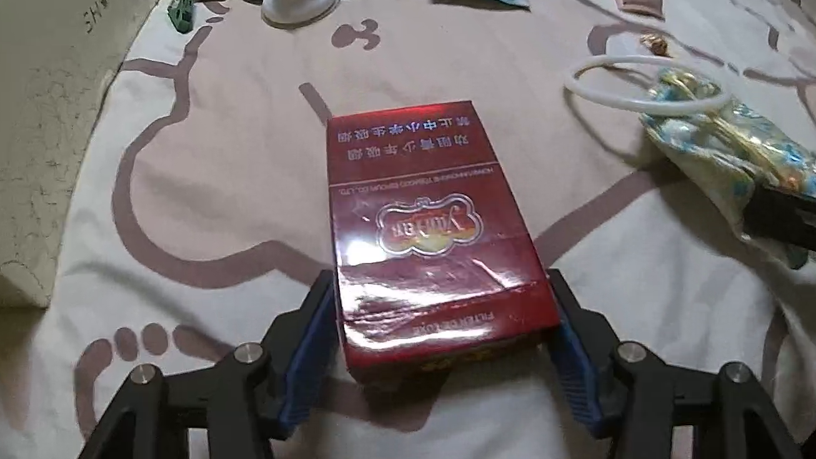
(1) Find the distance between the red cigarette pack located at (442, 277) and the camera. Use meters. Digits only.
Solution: 0.095
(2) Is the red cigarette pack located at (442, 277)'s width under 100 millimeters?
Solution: Yep.
